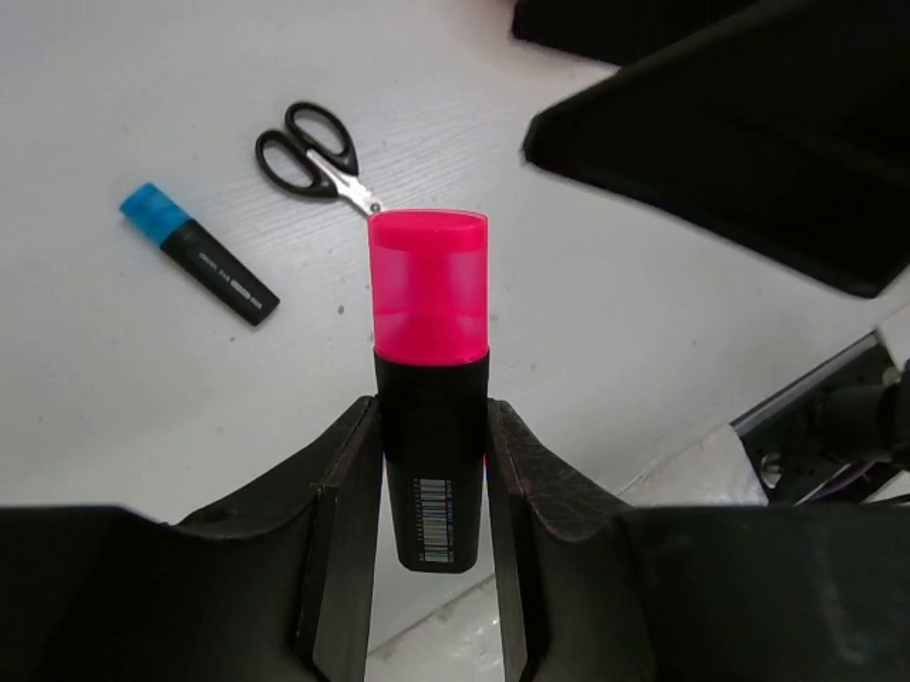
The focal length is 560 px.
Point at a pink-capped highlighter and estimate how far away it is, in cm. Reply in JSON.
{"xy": [428, 255], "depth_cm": 11.2}
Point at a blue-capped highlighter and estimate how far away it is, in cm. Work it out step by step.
Pixel: (162, 220)
Opposite edges: (132, 195), (268, 313)
Apparent span = √((268 − 132)² + (313 − 195)²) = 180 px
Physical span ≈ 10.4 cm
Depth = focal length × physical span ÷ apparent span = 560 × 10.4 ÷ 180 = 32.4 cm
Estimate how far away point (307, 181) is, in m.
0.374
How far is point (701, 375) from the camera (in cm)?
45.6
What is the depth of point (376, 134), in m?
0.395
